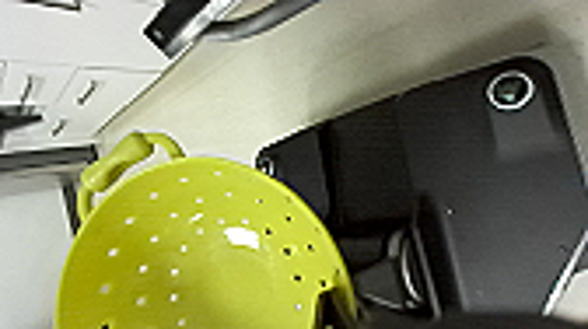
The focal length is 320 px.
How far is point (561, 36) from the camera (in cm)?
62.5
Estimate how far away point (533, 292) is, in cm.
44.6
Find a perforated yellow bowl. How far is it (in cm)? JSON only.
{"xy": [204, 253], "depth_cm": 17.6}
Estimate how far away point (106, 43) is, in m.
1.089
